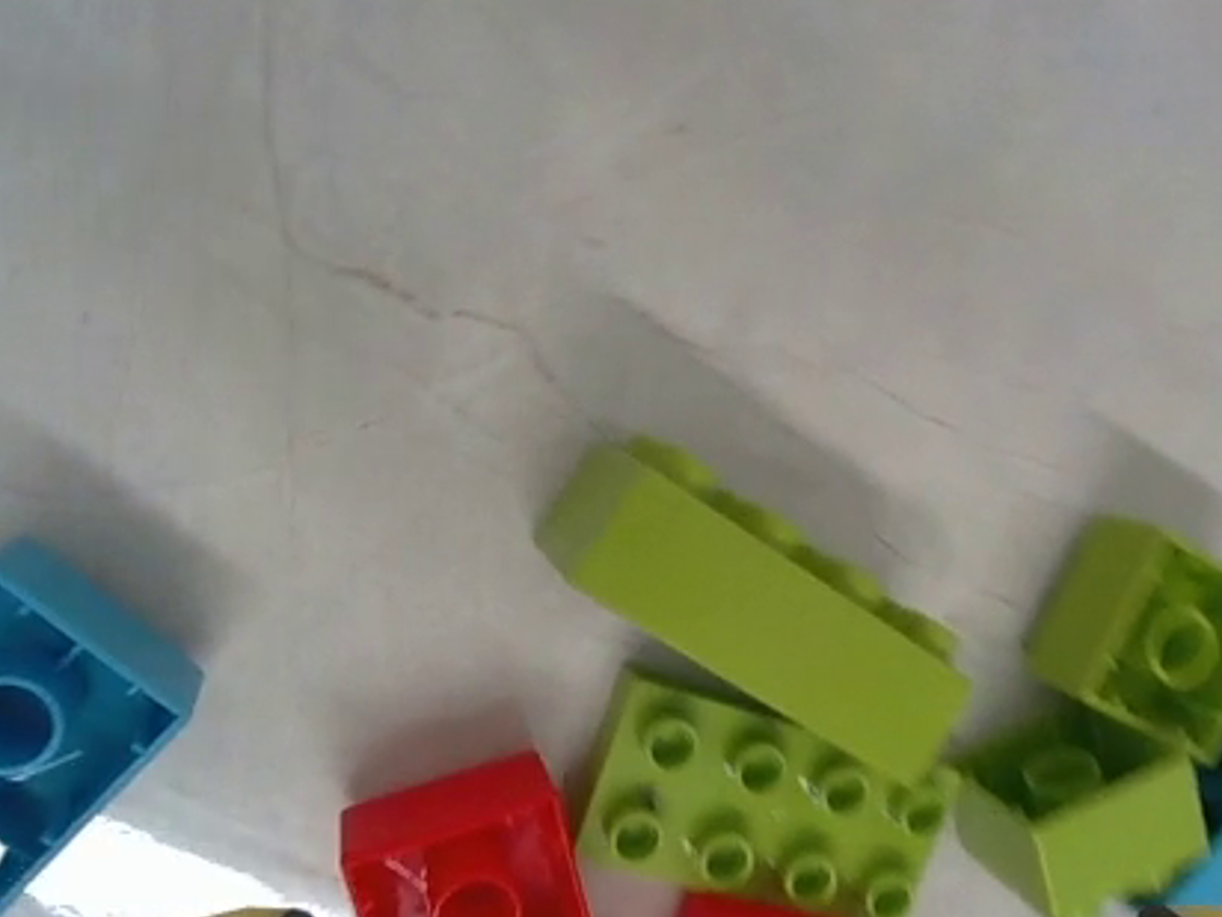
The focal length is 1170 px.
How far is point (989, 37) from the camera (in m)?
0.192
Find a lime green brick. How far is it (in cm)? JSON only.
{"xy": [671, 553], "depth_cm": 15.9}
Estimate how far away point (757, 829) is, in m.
0.193
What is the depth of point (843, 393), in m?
0.195
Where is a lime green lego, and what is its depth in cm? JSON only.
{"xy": [719, 793], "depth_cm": 19.0}
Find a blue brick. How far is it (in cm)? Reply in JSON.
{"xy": [34, 695], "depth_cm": 14.7}
